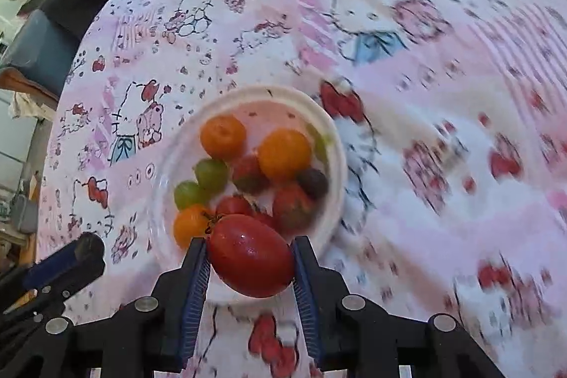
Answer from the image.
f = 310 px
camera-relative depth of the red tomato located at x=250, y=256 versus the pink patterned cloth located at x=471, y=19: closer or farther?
closer
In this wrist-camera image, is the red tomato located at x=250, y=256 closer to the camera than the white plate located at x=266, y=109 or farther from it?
closer
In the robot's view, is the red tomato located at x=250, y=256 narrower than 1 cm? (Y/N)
N.
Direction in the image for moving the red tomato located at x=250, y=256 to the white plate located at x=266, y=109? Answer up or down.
up
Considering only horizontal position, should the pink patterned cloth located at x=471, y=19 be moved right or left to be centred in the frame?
left
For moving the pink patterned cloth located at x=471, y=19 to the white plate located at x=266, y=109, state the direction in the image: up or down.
down
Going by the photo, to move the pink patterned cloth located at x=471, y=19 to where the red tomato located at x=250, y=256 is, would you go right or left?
left
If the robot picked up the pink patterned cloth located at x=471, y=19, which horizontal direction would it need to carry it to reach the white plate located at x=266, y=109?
left
